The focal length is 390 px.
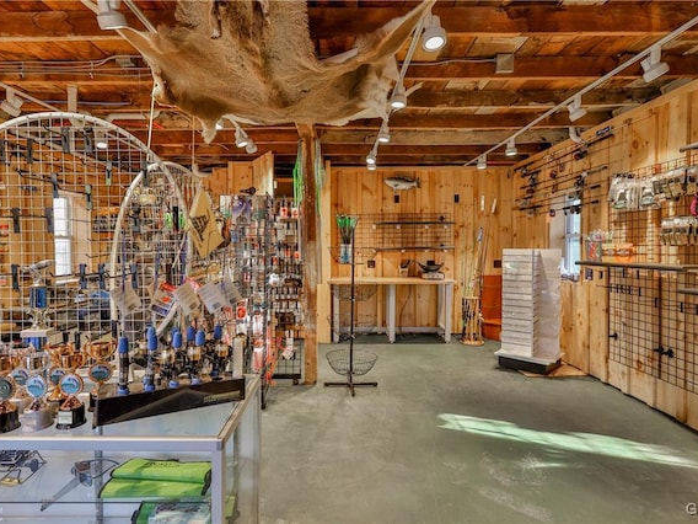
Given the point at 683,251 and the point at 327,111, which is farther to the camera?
the point at 683,251

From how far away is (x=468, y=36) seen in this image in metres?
2.66

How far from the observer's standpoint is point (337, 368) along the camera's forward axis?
15.2 ft

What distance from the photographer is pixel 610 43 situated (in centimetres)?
301

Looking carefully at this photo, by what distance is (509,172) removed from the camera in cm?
664

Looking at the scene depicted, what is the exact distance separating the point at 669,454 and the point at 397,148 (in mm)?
4305

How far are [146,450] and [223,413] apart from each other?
0.28 metres

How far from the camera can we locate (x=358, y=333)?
6.60 m

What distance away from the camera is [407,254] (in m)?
6.71

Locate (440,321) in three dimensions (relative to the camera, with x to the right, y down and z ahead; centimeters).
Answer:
(152, 100, 665)

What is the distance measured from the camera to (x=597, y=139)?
14.4 ft

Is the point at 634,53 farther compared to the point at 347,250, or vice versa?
the point at 347,250

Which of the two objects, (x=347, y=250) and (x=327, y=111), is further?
(x=347, y=250)

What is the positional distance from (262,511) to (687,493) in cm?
252

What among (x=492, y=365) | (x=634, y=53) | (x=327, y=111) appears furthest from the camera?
(x=492, y=365)

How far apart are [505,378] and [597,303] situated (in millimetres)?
1322

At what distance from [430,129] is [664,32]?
7.54ft

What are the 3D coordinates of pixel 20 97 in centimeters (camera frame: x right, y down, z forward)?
(-301, -150, 351)

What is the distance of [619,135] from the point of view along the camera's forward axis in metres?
4.09

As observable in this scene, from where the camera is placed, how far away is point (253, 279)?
12.5ft

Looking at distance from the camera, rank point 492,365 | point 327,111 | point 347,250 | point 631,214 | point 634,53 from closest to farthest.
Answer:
point 327,111 → point 634,53 → point 631,214 → point 492,365 → point 347,250

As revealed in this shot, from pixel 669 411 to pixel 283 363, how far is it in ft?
12.6

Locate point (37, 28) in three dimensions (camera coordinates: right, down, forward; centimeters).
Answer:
(-197, -147, 243)
